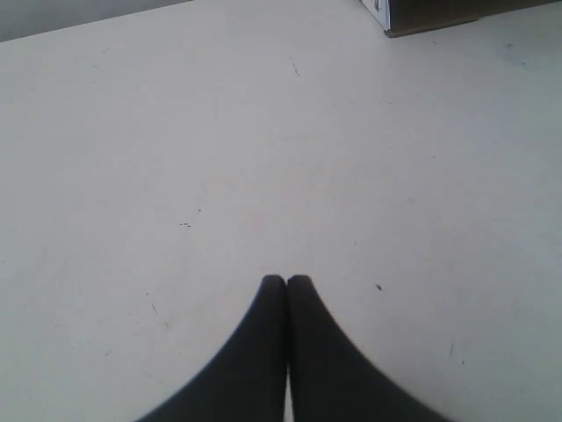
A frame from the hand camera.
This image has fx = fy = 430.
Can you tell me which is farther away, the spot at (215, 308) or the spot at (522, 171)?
the spot at (522, 171)
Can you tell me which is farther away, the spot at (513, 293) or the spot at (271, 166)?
the spot at (271, 166)
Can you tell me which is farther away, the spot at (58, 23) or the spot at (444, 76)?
the spot at (58, 23)
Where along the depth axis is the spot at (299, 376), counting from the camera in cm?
7.3 centimetres
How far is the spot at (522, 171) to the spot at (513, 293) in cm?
10.1 centimetres
